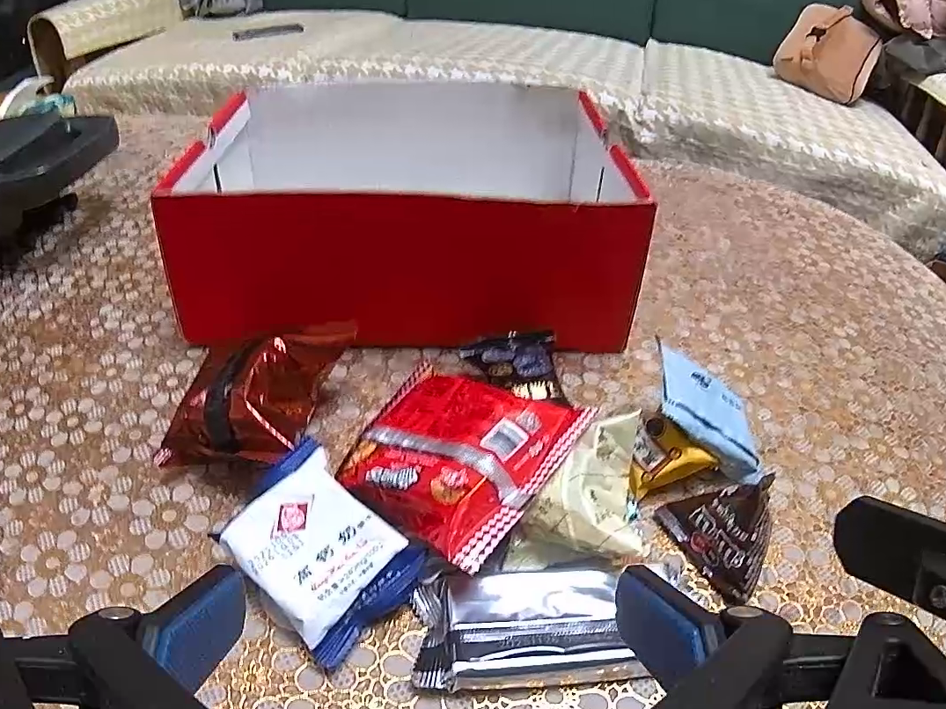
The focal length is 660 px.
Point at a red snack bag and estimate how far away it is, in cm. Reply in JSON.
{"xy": [455, 456], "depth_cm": 27.5}
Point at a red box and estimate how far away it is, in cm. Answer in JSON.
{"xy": [436, 214], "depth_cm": 32.6}
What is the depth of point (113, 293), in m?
0.453
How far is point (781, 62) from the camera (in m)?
1.148
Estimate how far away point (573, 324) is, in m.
0.382
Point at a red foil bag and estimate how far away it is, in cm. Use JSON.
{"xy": [250, 400], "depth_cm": 30.1}
